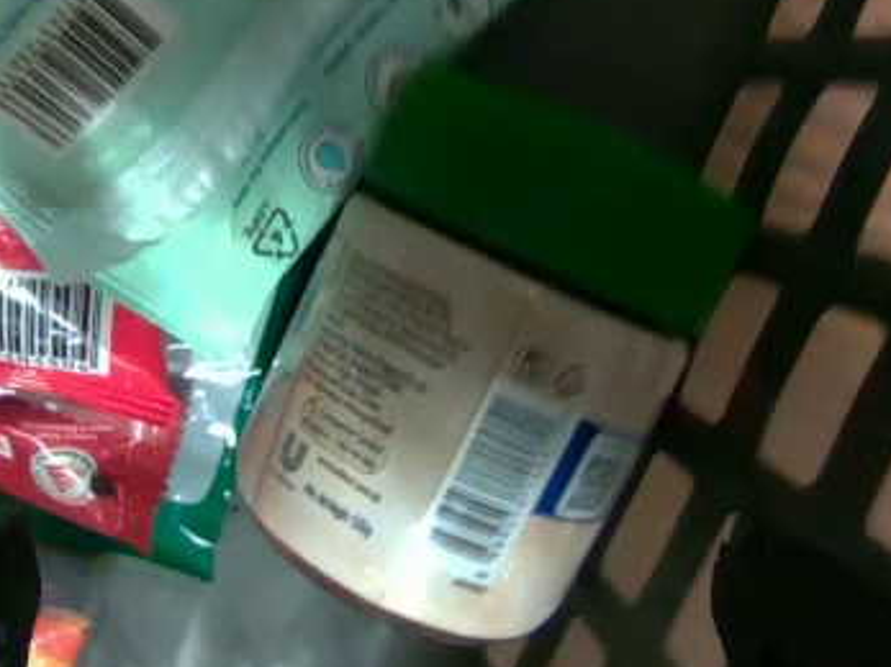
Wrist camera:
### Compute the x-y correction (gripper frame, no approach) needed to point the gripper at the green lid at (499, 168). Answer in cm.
right 2.1 cm / up 2.8 cm

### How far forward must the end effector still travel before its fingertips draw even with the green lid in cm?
about 5.3 cm

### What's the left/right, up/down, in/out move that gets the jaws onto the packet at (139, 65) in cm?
left 3.6 cm / up 4.1 cm / forward 6.3 cm

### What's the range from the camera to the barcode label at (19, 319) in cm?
about 15.2 cm

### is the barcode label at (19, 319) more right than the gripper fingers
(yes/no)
no

